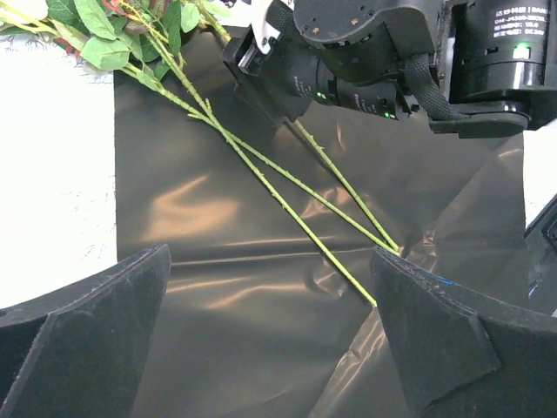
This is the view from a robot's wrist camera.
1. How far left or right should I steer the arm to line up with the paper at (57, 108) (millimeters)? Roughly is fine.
It comes to 215 millimeters to the left.
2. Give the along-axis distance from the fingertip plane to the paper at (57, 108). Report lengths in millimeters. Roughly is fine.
Around 213 millimeters to go.
